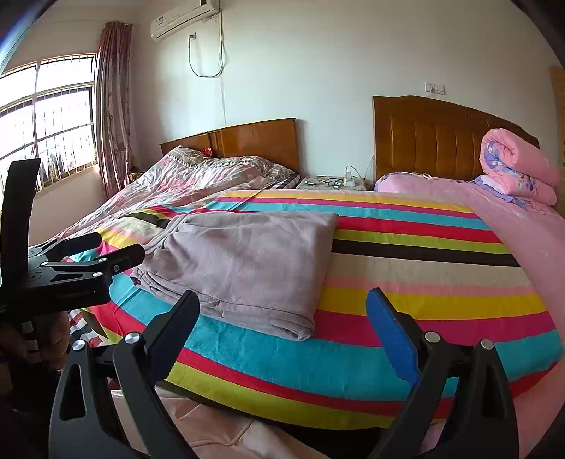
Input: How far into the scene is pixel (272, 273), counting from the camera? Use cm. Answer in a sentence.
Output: As far as I can tell, pixel (272, 273) is 25.3 cm from the camera.
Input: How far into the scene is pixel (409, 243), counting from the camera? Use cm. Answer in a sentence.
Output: As far as I can tell, pixel (409, 243) is 36.5 cm from the camera.
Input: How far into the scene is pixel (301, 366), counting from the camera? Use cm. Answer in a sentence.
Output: As far as I can tell, pixel (301, 366) is 19.3 cm from the camera.
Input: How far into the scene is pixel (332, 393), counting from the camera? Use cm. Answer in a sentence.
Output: As far as I can tell, pixel (332, 393) is 16.1 cm from the camera.
